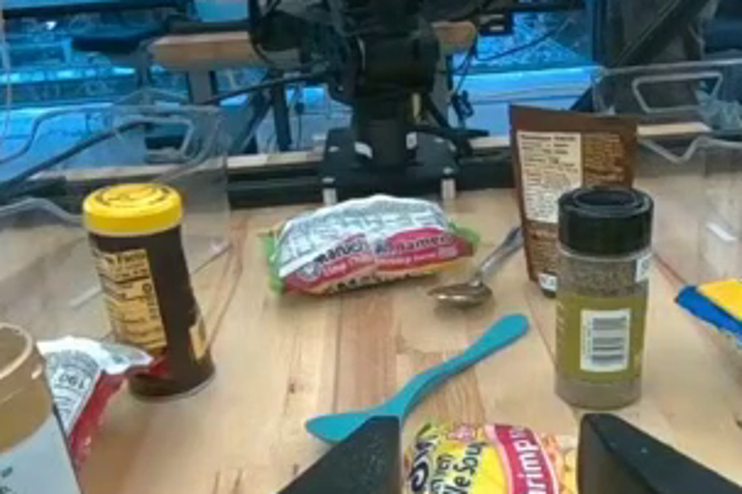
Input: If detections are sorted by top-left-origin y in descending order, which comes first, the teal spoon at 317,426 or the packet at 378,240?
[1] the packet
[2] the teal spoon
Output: [2] the teal spoon
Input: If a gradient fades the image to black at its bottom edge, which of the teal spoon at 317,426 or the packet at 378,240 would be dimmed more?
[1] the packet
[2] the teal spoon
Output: [2] the teal spoon
